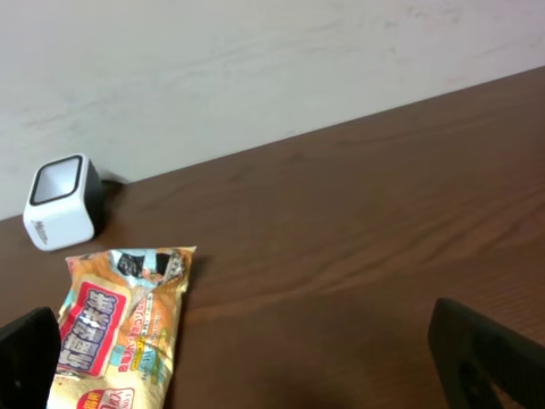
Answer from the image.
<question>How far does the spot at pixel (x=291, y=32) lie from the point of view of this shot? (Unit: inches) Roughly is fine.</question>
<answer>around 21 in</answer>
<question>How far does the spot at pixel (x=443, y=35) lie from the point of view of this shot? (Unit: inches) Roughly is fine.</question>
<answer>around 22 in</answer>
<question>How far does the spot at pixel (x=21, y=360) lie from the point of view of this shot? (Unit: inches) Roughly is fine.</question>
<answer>around 3 in</answer>
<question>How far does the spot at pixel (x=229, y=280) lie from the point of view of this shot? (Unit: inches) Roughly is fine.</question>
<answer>around 14 in</answer>
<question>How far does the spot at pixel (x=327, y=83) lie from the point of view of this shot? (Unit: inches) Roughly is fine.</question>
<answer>around 22 in</answer>
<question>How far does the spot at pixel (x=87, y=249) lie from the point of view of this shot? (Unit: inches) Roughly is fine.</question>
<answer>around 18 in</answer>
